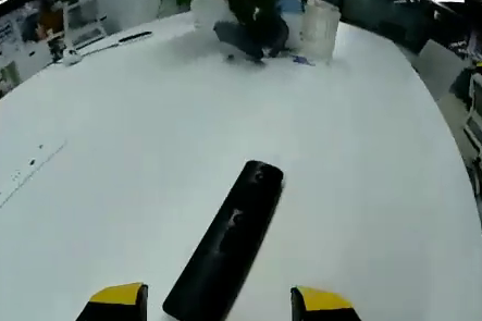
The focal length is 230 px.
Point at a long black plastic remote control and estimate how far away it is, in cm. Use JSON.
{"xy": [226, 245], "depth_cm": 15.9}
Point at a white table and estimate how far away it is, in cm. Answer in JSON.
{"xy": [81, 187], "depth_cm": 21.4}
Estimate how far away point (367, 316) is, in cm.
12.5
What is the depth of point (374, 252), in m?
0.16
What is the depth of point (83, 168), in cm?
23.3
